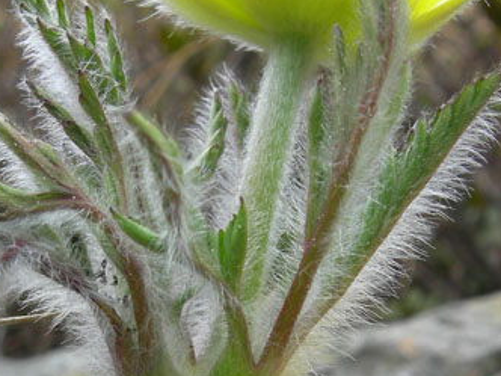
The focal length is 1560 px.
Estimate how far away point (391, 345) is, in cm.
42.4
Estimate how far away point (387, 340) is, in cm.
42.6
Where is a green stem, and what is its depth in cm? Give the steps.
Location: (272, 153)
Endpoints: (245, 301), (290, 41)
Size in pixels = sqrt((290 - 245)**2 + (301 - 41)**2) = 264 px
Real size ~ 3.2 cm
Distance from the camera = focal length * real size / size in pixels = 1560 * 3.2 / 264 = 18.9 cm
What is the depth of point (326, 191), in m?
0.182
